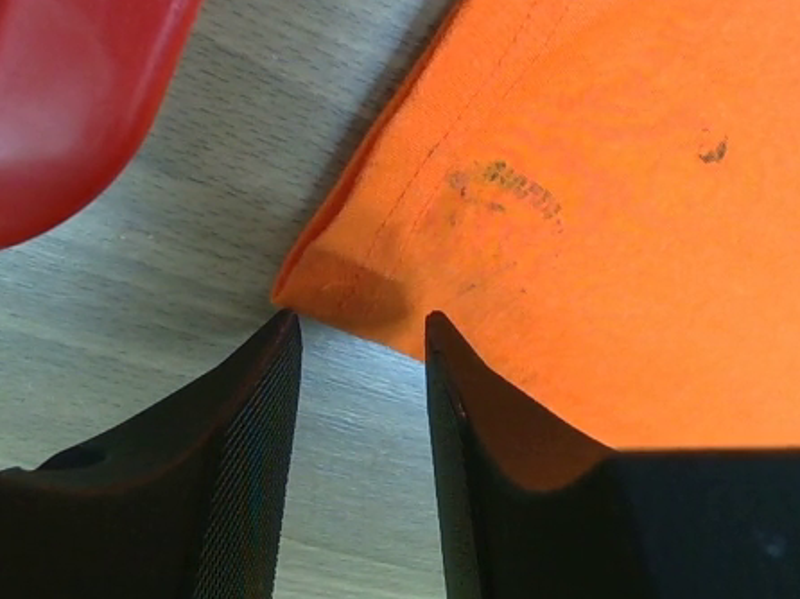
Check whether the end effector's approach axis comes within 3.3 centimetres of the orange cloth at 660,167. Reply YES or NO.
NO
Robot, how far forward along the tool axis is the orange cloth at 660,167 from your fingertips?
Around 3.4 centimetres to go.
